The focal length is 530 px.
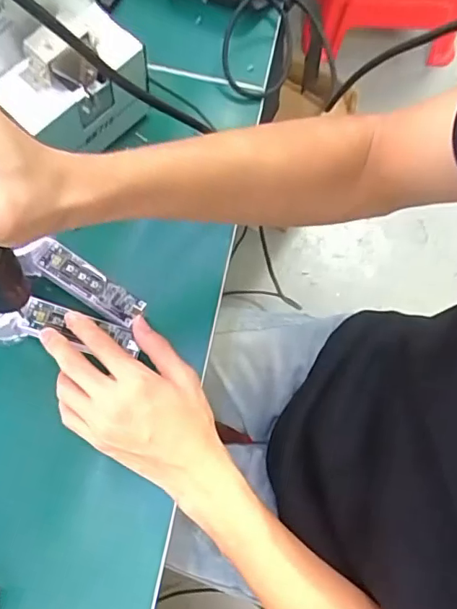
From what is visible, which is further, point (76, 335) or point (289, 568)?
point (76, 335)

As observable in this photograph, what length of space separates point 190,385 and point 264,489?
0.652 feet

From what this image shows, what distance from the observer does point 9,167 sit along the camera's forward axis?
254mm

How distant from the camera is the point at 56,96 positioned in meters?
0.458

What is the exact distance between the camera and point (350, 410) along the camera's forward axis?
509mm

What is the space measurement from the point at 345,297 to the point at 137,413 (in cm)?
106.6

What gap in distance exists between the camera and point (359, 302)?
1.384 metres

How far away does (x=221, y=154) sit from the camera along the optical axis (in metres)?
0.349

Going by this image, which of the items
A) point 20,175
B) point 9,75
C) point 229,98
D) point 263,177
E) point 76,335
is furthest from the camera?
point 229,98

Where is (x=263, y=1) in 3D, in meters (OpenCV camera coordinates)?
(0.036, -0.300, 0.584)

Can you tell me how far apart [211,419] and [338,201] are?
188 millimetres

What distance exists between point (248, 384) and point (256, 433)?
0.217ft

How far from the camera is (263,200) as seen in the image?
0.370 meters

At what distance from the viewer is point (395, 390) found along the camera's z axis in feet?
1.453

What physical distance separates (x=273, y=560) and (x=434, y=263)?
3.695ft

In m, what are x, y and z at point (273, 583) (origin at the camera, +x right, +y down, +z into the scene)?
(0.033, 0.202, 0.361)

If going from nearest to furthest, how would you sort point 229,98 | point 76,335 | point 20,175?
point 20,175 < point 76,335 < point 229,98

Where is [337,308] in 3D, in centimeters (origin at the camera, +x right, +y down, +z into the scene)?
(27.6, 1.9, 136.0)

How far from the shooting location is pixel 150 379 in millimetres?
378

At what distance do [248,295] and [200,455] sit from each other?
3.066 ft

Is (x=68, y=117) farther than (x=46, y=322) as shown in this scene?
Yes

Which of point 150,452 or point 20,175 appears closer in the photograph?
point 20,175

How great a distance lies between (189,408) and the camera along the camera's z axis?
39.6cm
